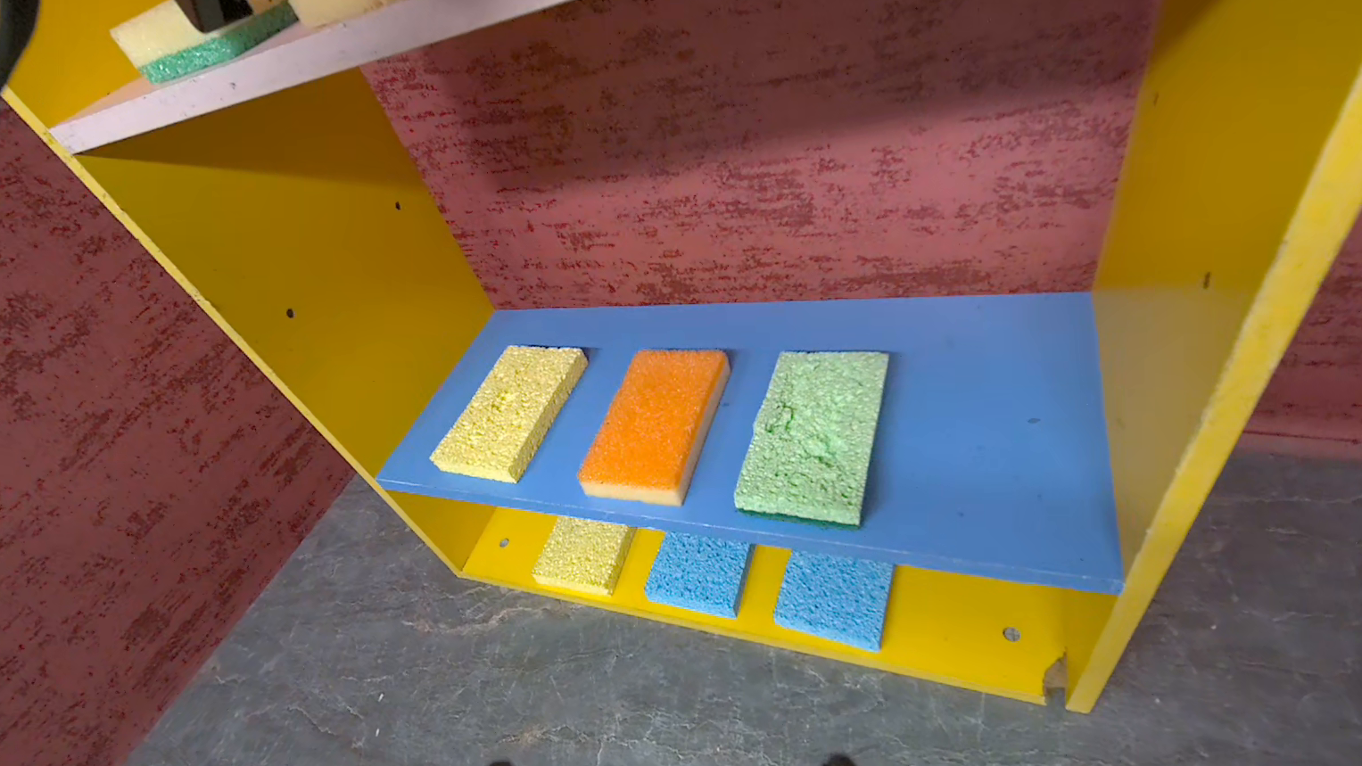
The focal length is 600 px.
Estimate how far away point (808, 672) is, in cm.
43.2
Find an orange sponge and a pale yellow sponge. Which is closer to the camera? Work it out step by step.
Orange sponge: pixel (643, 455), depth ≈ 38.1 cm
Pale yellow sponge: pixel (488, 448), depth ≈ 43.8 cm
Depths: 38.1 < 43.8
Closer to the camera: orange sponge
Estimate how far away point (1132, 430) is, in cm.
27.6
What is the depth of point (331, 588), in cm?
62.7
